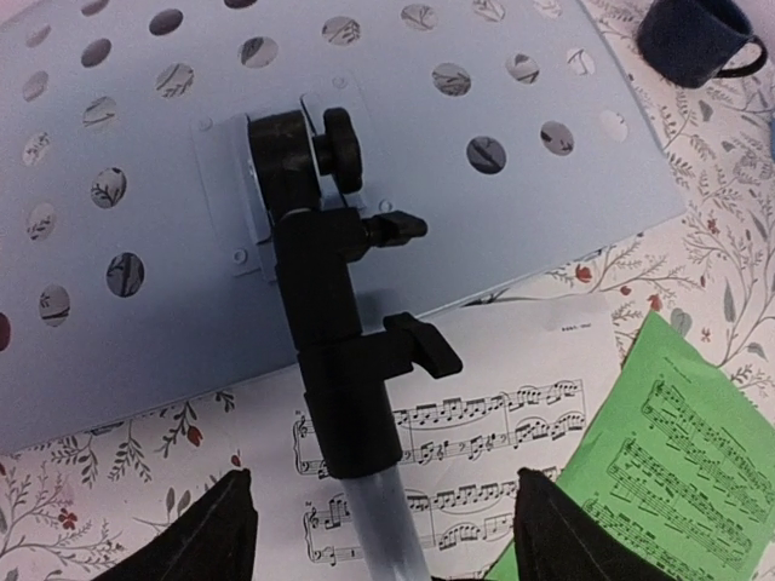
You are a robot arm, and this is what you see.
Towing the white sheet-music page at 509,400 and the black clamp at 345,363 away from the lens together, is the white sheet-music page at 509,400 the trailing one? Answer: no
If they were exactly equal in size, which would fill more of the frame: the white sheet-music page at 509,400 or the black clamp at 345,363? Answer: the black clamp
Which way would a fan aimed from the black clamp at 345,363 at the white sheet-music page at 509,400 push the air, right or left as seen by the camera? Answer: right
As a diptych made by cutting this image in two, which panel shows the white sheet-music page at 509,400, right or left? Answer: right
